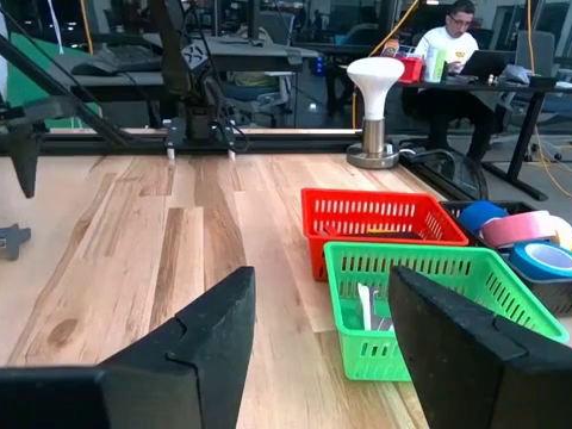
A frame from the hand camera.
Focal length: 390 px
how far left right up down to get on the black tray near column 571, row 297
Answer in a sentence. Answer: To center the black tray on the tool axis, the gripper moves 23.4 centimetres to the right and 12.9 centimetres down.
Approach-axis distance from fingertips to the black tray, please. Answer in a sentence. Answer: The fingertips would draw even with the black tray after a forward move of 19.3 centimetres.
